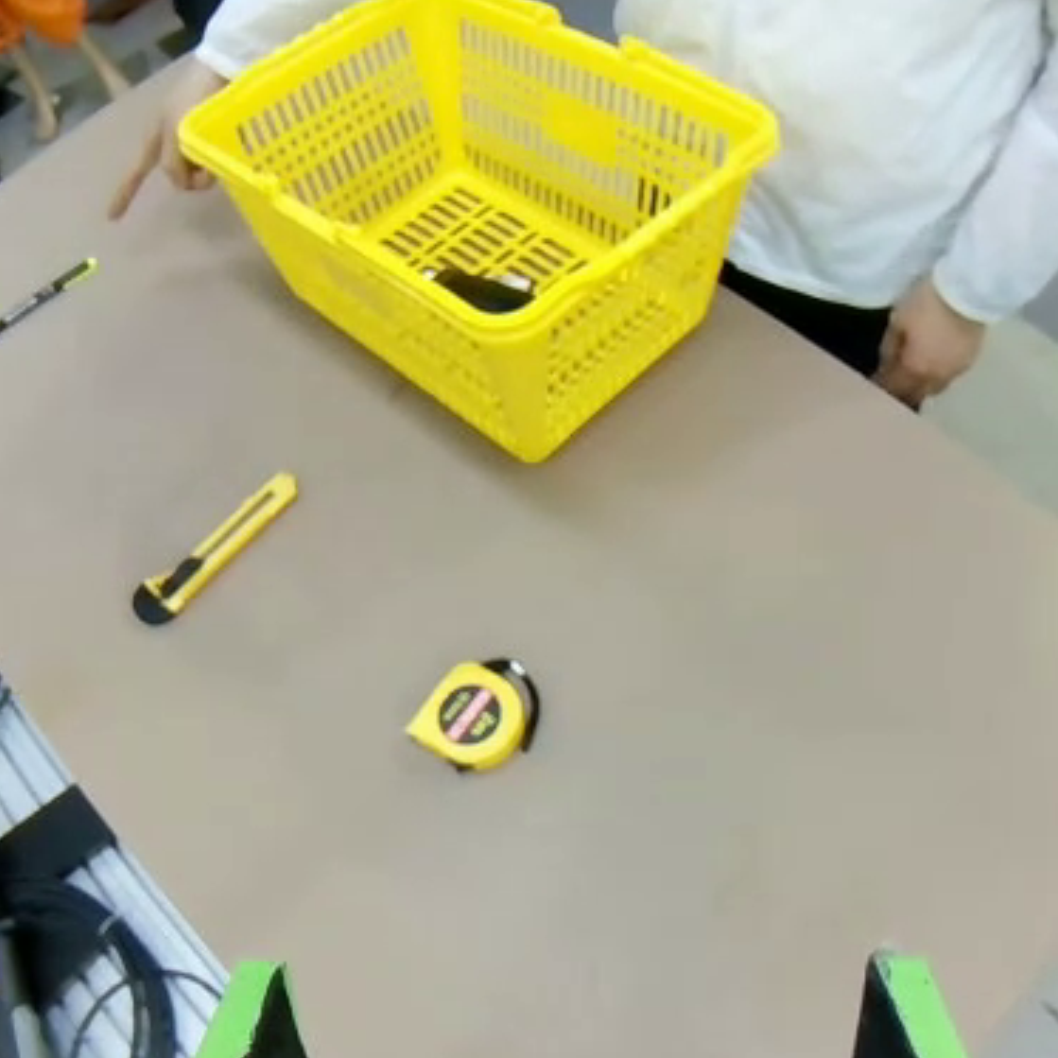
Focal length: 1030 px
Question: Give the depth of the yellow basket at 441,131 relative to the camera.
Answer: 77.9 centimeters

Question: Grasp planning: width of the tape measure at 477,716?
Answer: 6.7 centimeters

